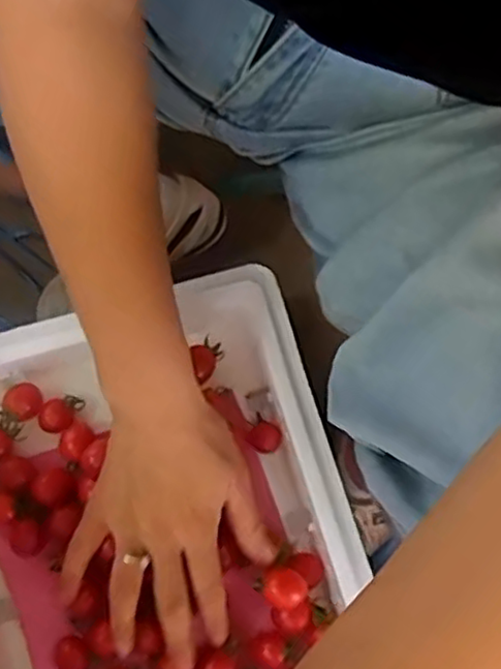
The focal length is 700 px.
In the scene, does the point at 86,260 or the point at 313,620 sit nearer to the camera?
the point at 86,260

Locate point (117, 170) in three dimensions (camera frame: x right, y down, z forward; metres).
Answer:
(-0.066, -0.080, 0.351)

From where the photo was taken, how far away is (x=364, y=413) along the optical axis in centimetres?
38.6

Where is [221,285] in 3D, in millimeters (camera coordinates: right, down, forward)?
(-20, -31, 468)

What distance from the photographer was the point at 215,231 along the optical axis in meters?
0.732

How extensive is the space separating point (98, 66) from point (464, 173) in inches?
7.80

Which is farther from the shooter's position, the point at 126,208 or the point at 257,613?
the point at 257,613

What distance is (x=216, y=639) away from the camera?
16.84 inches

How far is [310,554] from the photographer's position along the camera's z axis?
18.18 inches

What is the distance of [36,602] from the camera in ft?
1.450

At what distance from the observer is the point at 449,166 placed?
1.335 feet

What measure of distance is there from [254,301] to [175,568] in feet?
0.587

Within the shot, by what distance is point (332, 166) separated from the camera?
0.451 metres

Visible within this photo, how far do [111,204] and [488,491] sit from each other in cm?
21.9

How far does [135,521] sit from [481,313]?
224 mm

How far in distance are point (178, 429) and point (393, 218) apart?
6.77 inches

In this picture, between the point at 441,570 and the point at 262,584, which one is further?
the point at 262,584

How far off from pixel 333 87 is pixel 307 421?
19.9 cm

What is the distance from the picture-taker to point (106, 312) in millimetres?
375

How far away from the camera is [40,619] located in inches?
17.33

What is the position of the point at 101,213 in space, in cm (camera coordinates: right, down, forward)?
(-7.4, -5.9, 35.2)

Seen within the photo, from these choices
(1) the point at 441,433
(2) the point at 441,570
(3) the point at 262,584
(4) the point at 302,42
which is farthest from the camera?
(3) the point at 262,584

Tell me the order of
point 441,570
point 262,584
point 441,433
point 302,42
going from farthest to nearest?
point 262,584, point 302,42, point 441,433, point 441,570
